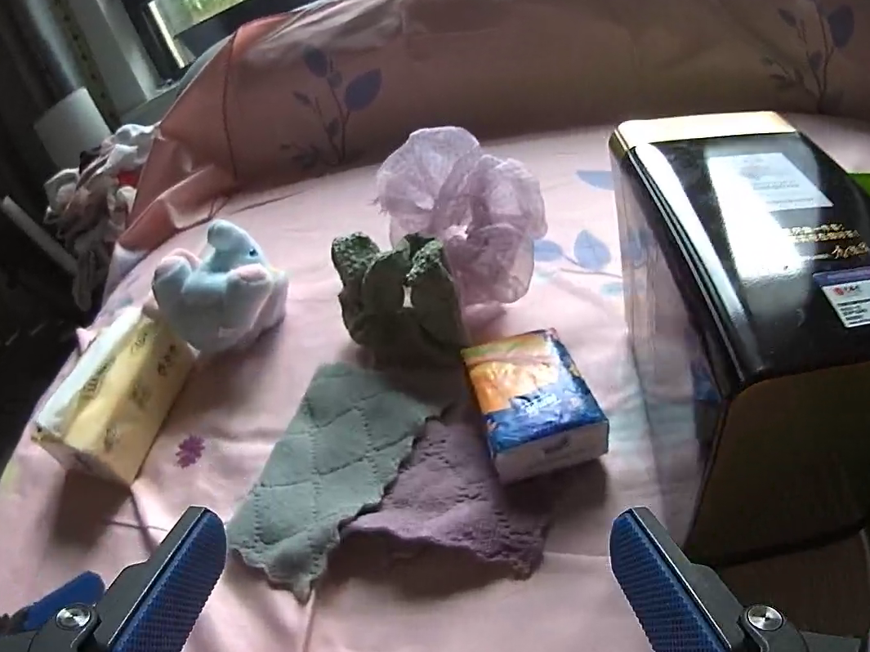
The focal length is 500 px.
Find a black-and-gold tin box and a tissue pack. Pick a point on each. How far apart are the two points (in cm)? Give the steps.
Black-and-gold tin box: pixel (800, 347), depth ≈ 8.9 cm
Tissue pack: pixel (546, 422), depth ≈ 20.9 cm
Offset in the image plane ≈ 4.1 cm
Depth offset = 20.9 - 8.9 = 12.0 cm
Total distance = sqrt(offset in the image plane^2 + depth offset^2) = sqrt(4.1^2 + 12.0^2) = 12.7 cm
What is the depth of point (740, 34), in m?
0.375
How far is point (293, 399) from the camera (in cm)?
31.8
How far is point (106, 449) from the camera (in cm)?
28.5
